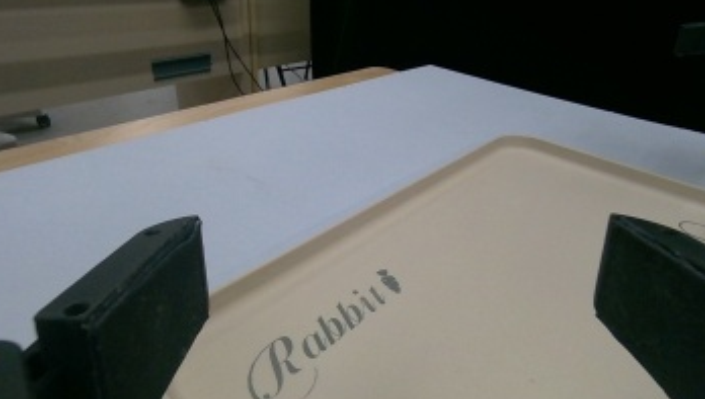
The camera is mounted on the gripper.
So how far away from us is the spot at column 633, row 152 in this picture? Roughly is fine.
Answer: 43 centimeters or so.
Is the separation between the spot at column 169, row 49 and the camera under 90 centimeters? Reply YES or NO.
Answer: NO.
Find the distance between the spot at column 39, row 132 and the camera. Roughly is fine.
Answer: It's 172 centimeters away.
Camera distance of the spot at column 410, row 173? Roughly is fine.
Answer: Its depth is about 36 centimeters.
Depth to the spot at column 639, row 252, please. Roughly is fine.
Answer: Depth: 8 centimeters.
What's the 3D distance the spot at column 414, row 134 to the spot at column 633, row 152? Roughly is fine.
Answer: Close to 22 centimeters.
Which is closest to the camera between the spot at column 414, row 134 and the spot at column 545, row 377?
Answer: The spot at column 545, row 377, it seems.
